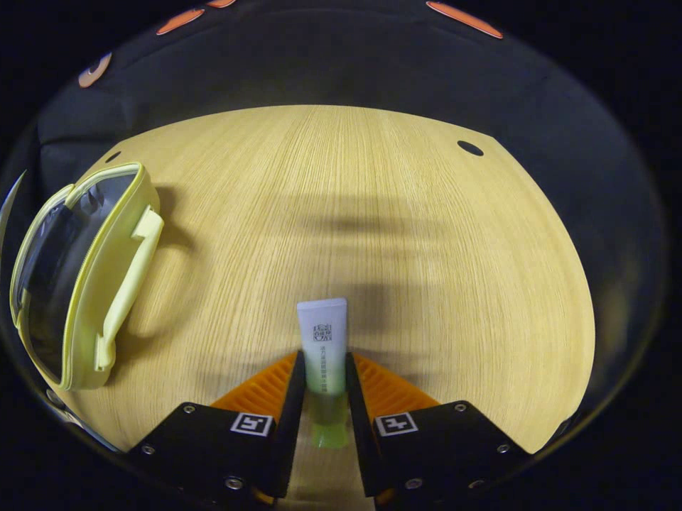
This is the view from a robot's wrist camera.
what is distance of the wooden table at (362, 213) to the camera
Answer in cm. Use a full sentence. (Use "missing" if it's out of view.)
Looking through the camera, the wooden table at (362, 213) is about 21.6 centimeters away.
The white-to-green tube is how far from the camera, in cm? Use a full sentence. (Use "missing" if it's out of view.)
The camera sees the white-to-green tube at a depth of 12.9 centimeters.
If you measured from the camera, would the point at (232, 152) or the point at (393, 103) be closer? Use a full sentence.
Of the two, the point at (232, 152) and the point at (393, 103), the one nearest the camera is the point at (232, 152).
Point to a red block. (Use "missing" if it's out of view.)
missing
